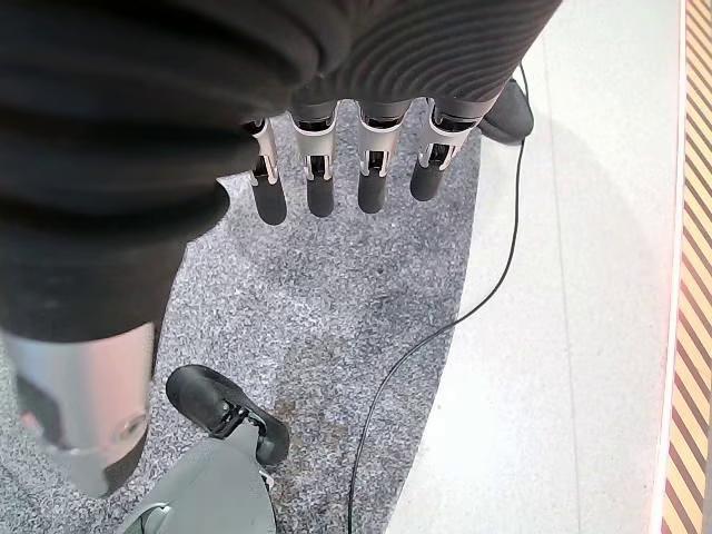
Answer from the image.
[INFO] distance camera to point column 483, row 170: 70.1cm
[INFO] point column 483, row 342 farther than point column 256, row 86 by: 55.3cm
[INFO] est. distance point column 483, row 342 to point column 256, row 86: 62.5cm
